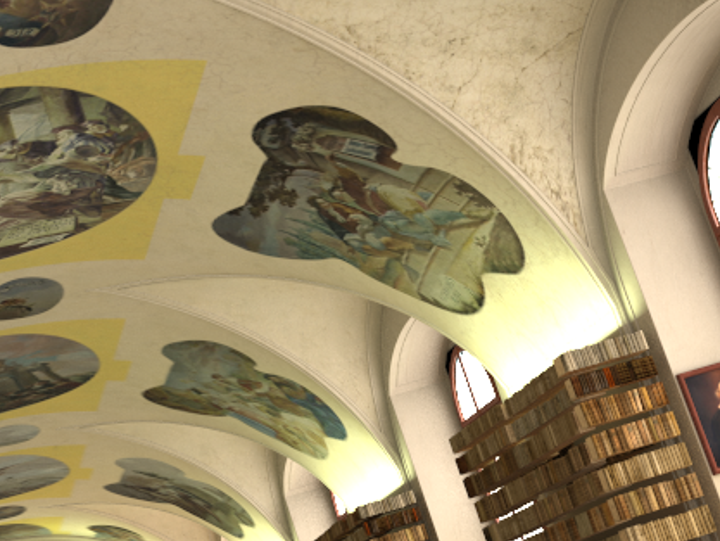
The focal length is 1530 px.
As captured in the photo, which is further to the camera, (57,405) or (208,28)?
(57,405)

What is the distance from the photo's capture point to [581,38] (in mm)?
14629

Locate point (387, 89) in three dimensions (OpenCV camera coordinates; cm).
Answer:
(23, -164, 1443)

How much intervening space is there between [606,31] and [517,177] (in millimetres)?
1524

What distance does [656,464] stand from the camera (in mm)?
14502

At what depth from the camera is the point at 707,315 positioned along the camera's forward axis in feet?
49.6

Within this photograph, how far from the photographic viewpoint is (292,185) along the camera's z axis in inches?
658

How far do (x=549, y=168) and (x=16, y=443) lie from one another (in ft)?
50.5

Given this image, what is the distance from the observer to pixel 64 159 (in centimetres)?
1576

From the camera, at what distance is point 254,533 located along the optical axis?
1225 inches

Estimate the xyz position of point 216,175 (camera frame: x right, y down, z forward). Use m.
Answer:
(-1.54, -1.02, 16.60)

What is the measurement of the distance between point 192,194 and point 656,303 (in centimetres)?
521

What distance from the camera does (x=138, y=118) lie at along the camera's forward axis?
49.6 ft

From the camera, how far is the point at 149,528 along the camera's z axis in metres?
36.1

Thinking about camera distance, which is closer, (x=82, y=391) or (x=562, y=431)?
(x=562, y=431)

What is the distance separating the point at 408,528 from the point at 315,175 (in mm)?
8146

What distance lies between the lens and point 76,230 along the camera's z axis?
58.4ft

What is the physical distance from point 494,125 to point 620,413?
294 centimetres

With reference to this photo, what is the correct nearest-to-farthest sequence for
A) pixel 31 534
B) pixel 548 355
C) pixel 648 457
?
pixel 648 457 < pixel 548 355 < pixel 31 534

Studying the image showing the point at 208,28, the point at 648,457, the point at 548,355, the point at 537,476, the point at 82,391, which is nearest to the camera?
the point at 208,28

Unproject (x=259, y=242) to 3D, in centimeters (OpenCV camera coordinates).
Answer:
(-119, -33, 1832)

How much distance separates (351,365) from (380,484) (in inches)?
91.7

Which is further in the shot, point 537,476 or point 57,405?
point 57,405
